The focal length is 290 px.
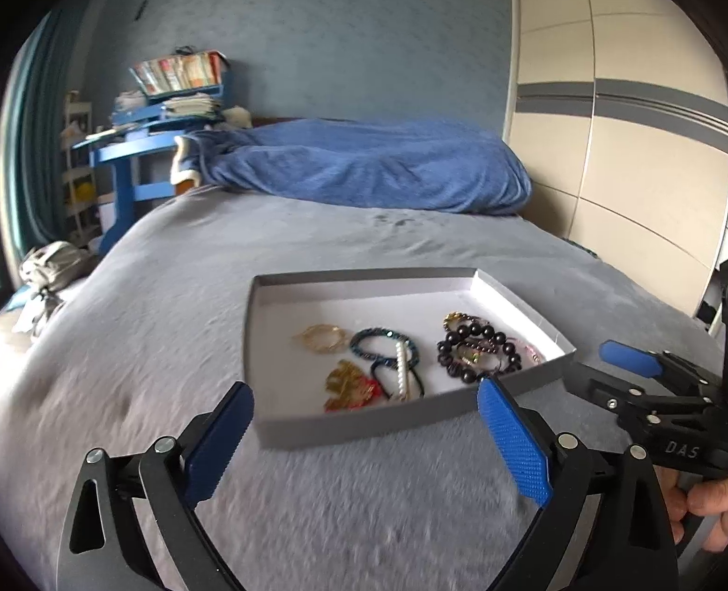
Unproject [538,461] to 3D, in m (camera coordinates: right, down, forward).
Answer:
(0.048, 0.045, 0.059)

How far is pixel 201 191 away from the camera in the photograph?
0.742 metres

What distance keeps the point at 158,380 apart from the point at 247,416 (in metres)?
0.156

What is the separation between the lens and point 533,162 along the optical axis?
1.521 m

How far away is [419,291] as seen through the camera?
1.185 ft

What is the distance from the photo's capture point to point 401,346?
25.6cm

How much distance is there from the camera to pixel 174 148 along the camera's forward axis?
105.2 centimetres

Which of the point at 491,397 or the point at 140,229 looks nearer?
the point at 491,397

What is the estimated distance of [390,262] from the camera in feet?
1.536

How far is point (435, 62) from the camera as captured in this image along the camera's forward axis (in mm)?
1408

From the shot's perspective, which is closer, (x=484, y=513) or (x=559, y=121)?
(x=484, y=513)

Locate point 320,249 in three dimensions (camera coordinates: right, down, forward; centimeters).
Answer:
(-7.5, -8.0, 49.0)

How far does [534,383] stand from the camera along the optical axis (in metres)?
0.216

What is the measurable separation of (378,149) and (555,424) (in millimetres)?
1099

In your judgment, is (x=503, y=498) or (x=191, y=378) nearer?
(x=503, y=498)

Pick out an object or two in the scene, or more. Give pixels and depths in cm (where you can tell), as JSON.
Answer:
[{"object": "black bead bracelet", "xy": [479, 352]}, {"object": "grey bed cover", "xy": [226, 284], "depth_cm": 34.6}, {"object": "pearl hair clip", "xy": [402, 371], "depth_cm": 23.1}, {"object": "blue blanket", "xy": [367, 167], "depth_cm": 94.6}, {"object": "wardrobe", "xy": [625, 134]}, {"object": "gold ring bracelet", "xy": [323, 338]}]

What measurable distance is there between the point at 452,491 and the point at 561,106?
78.86 inches

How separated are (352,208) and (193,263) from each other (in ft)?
1.876
